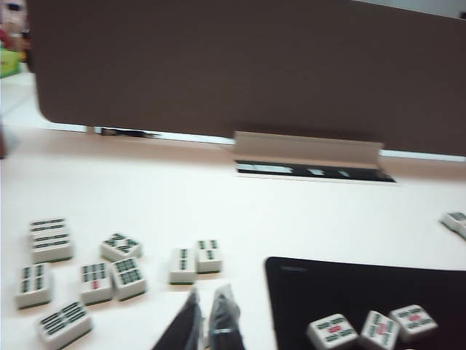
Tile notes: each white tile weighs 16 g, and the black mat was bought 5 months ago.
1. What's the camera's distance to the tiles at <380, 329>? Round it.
38 centimetres
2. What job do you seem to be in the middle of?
Sorting or moving game tiles
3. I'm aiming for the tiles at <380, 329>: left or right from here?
right
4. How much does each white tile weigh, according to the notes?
16 g
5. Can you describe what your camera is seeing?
Small white tiles with dark and red markings lie on a white table, some of them on a black mat, with the back of a dark panel on a stand behind them and gripper tips at the bottom edge.
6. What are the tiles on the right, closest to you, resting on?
A black mat
